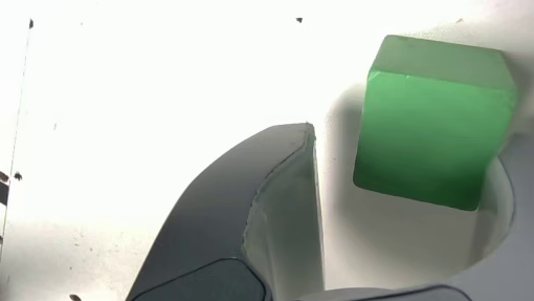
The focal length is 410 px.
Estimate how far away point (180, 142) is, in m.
0.20
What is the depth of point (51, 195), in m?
0.24
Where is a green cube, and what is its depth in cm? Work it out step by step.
Position in the image: (440, 99)
Edge pixels: (362, 111), (505, 134)
Apparent size = √((505 − 362)² + (134 − 111)²) = 145 px
Physical size ≈ 3.6 cm
Distance = focal length × physical size / apparent size = 410 × 3.6 / 145 = 10.2 cm
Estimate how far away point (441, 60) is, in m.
0.12
